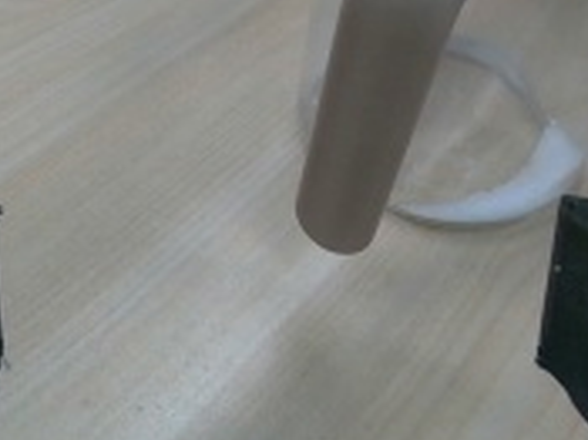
How far back from the lens is pixel <502, 176> in cm? Roughly is fine. Use a full sentence.
Answer: Measured from the camera, pixel <502, 176> is 18 cm away.
Estimate, in the real 3D scene, the distance from pixel <317, 387> to pixel <199, 438>. [cm] Roughly is fine. Use a full sentence.
Answer: distance from pixel <317, 387> to pixel <199, 438> is roughly 3 cm
How far into the scene is pixel <337, 317>, counting from the camera in cm? Roughly is fine. Use a full sentence.
Answer: In this image, the depth of pixel <337, 317> is roughly 17 cm.
How distant is pixel <337, 317> from pixel <344, 48> in cm? Roughly is fine. Use a full sentence.
Answer: Going straight from pixel <344, 48> to pixel <337, 317> covers 7 cm.
Quick one: pixel <344, 48> or pixel <199, 438>, which is farther out from the camera? Use a full sentence.
Answer: When pixel <199, 438> and pixel <344, 48> are compared by camera distance, the farther is pixel <199, 438>.
How far off is pixel <52, 310> from whoever took this picture in cm? Roughly is fine. Use a full sentence.
Answer: The range from the camera to pixel <52, 310> is 16 cm.
